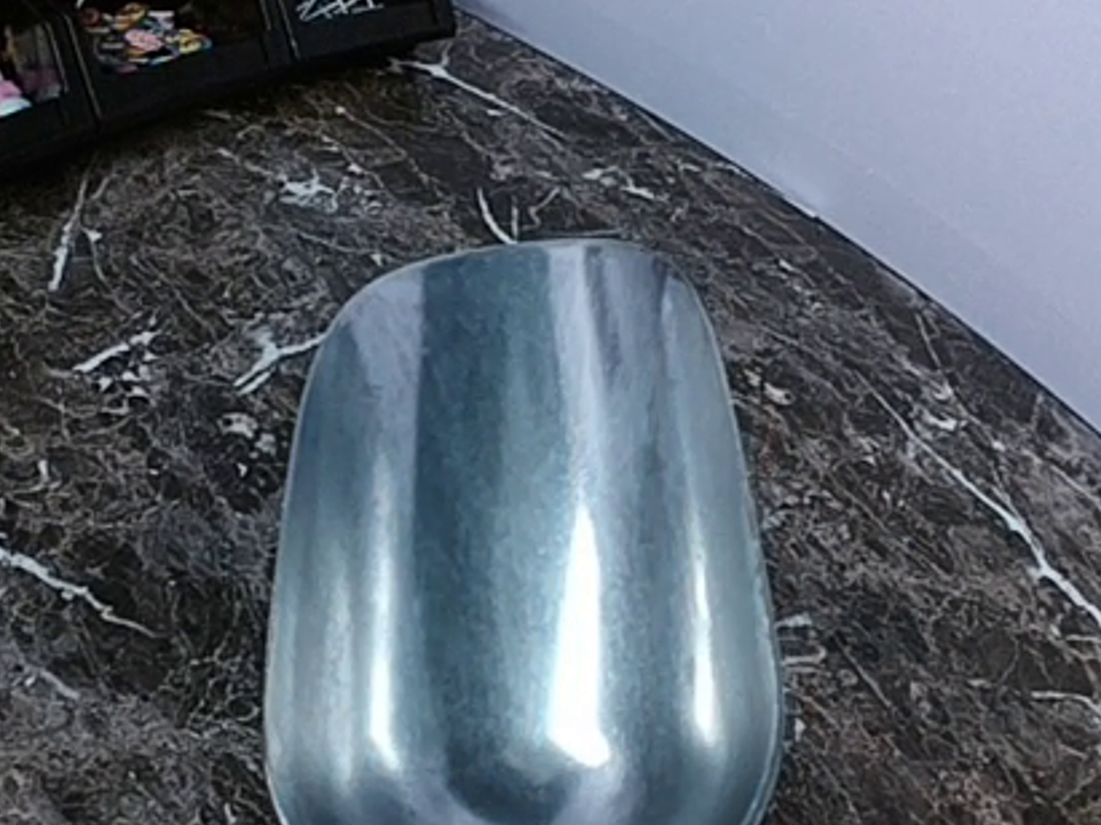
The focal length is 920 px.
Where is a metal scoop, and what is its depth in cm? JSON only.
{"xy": [523, 695], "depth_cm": 10.8}
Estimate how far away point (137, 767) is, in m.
0.280
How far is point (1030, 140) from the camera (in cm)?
44.9
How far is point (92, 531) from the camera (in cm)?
32.1
